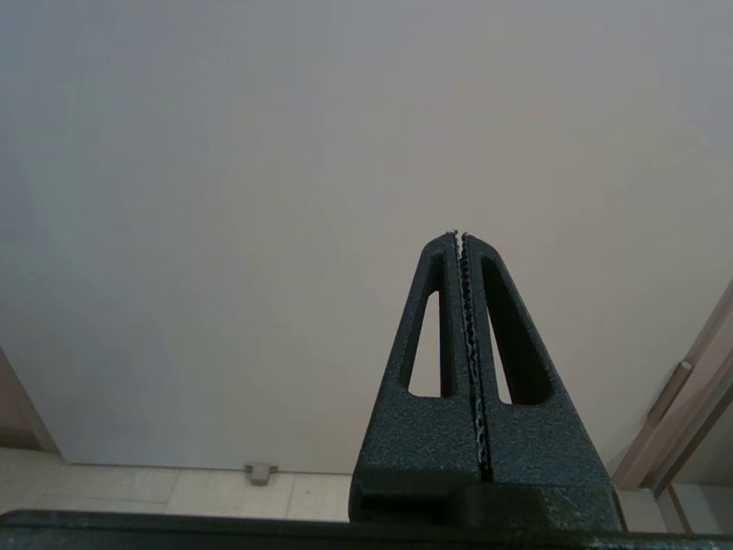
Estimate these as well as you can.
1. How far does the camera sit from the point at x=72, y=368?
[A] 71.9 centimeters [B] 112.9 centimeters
[A] 71.9 centimeters
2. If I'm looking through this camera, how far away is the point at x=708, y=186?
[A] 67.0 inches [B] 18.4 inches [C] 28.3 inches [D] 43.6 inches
[B] 18.4 inches
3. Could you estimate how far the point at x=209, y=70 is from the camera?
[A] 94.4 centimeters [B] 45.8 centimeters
[B] 45.8 centimeters
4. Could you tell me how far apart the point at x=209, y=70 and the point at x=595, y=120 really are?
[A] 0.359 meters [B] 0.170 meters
[A] 0.359 meters
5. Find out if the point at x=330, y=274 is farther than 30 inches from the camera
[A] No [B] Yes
[A] No
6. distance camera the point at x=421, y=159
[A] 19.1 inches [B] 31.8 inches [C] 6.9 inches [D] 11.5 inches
[A] 19.1 inches
